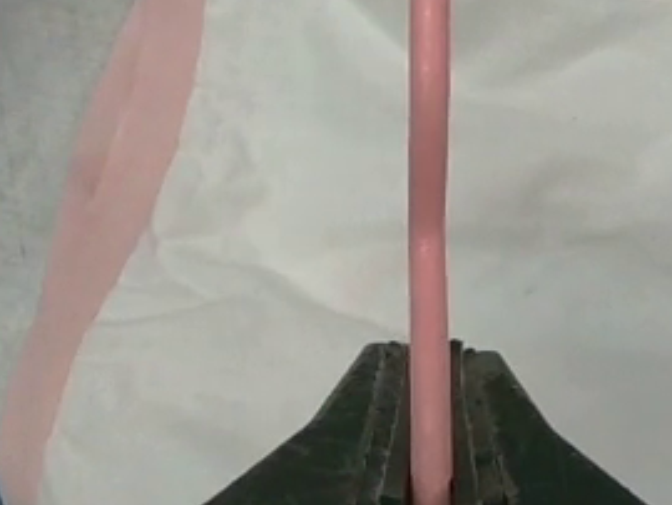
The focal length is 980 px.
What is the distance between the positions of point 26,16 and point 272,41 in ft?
0.24

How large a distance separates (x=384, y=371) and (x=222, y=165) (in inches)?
6.02

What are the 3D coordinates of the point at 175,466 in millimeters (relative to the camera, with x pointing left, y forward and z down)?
(39, 245, 52)

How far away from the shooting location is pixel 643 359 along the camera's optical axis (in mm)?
239

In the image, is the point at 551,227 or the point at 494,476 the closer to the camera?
the point at 494,476

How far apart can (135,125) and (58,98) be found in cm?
2.5

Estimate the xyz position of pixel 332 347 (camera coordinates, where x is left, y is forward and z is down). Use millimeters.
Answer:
(0, 250, 24)

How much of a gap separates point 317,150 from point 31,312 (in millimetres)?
86

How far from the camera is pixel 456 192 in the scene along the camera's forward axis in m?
0.26

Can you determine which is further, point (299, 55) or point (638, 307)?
point (299, 55)

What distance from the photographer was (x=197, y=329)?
0.26 metres

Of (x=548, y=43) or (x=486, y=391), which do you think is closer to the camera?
(x=486, y=391)

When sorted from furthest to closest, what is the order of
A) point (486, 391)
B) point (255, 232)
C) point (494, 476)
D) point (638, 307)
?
point (255, 232) > point (638, 307) > point (486, 391) > point (494, 476)

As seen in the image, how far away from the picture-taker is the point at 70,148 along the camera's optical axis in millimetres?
279

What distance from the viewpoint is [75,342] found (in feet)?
0.85

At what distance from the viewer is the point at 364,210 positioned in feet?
0.86

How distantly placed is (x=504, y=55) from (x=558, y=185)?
0.04 metres

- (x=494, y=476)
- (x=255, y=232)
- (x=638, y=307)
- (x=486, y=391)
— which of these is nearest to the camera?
(x=494, y=476)

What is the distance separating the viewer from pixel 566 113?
26.2 centimetres

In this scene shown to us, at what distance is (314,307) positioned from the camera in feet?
0.83

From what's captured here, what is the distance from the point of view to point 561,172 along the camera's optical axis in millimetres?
257

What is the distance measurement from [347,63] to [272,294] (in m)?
0.07

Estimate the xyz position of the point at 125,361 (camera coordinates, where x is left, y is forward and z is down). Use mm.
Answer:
(53, 256, 28)
